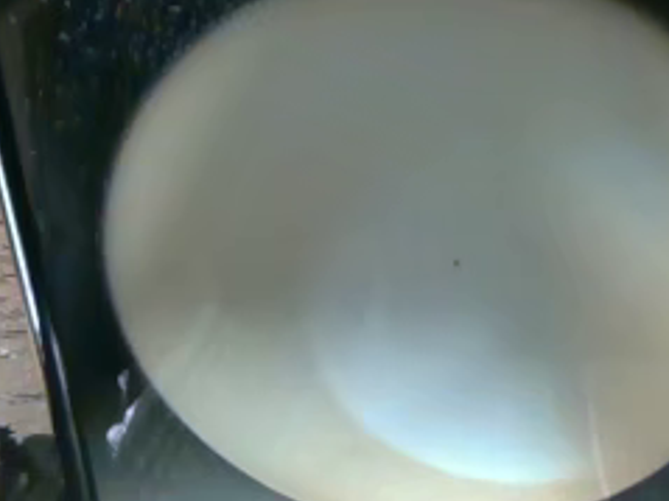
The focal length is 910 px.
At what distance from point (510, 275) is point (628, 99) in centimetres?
1.7

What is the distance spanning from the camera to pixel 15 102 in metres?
0.07

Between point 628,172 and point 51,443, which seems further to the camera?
point 51,443

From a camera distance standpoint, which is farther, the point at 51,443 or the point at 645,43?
the point at 51,443

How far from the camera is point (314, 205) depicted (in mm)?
71

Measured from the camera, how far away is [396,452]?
0.08 m

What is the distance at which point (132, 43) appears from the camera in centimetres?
6.8

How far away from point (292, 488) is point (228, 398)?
1.2 centimetres

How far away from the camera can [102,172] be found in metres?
0.07

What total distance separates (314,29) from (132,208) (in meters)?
0.02

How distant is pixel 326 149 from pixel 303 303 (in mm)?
14

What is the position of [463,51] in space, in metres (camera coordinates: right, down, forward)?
(0.009, -0.014, 0.064)

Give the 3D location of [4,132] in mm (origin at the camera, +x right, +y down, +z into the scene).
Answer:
(-25, -9, 74)

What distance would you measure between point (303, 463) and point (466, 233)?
0.03 meters

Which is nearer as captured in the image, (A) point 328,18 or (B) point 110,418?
(A) point 328,18

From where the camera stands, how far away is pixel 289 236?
7.3 cm

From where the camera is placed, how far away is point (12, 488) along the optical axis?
0.293ft

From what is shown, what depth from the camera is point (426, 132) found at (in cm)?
6.7

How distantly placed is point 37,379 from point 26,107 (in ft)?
0.12

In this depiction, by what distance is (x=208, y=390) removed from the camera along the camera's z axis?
81mm

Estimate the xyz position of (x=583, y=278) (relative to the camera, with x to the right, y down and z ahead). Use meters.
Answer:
(0.020, 0.002, 0.071)
